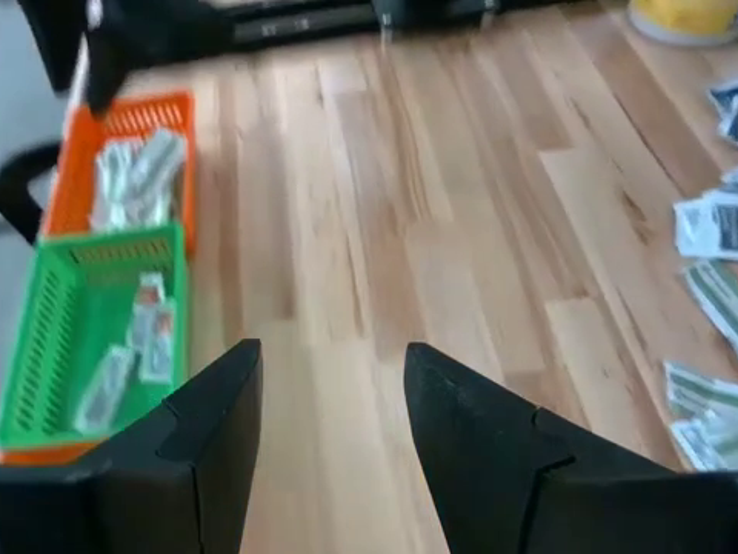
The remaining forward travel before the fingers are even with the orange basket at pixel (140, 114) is 37cm.
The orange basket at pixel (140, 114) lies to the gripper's left.
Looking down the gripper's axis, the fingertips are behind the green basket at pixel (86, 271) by 27cm.
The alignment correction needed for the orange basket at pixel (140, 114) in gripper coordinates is 15cm to the left and 4cm up.
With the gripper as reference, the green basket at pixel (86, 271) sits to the left.
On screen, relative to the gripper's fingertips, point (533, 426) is lower.
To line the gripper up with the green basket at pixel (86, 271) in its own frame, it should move 18cm to the left and 7cm down.
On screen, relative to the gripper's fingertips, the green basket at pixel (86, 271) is higher.
